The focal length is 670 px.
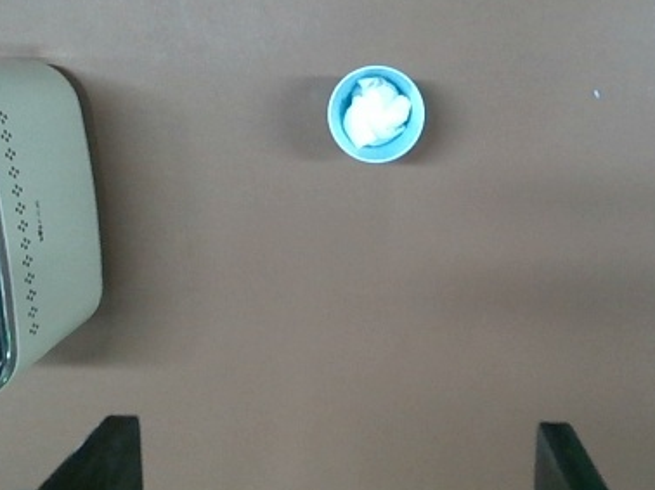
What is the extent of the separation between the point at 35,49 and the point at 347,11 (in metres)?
0.286

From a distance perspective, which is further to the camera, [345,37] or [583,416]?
[583,416]

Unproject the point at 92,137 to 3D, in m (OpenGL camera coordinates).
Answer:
(-0.217, 0.101, -0.637)

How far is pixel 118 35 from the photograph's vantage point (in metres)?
0.613

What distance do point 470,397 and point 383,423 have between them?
3.56 inches

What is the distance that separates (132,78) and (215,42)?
0.084 metres

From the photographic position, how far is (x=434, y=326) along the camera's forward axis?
0.653 metres

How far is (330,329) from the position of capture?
2.172 feet

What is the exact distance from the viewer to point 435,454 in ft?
2.245

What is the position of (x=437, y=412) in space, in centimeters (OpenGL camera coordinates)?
(11.1, -16.7, -67.3)

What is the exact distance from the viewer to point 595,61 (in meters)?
0.582

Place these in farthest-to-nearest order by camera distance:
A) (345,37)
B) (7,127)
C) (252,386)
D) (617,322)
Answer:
(252,386)
(617,322)
(345,37)
(7,127)

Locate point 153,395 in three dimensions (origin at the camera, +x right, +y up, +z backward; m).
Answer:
(-0.172, -0.149, -0.693)

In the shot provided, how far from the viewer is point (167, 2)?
60.3 cm

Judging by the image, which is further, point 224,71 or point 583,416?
point 583,416

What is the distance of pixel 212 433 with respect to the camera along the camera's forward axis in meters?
0.698

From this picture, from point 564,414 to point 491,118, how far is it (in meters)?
0.305

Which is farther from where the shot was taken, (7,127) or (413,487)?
(413,487)

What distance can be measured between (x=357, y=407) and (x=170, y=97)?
0.349m

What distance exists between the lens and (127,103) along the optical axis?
62.7 cm

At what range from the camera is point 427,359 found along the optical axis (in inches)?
26.03

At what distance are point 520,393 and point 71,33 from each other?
54.4 centimetres

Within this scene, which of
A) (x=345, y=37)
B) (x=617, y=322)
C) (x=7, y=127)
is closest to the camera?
(x=7, y=127)
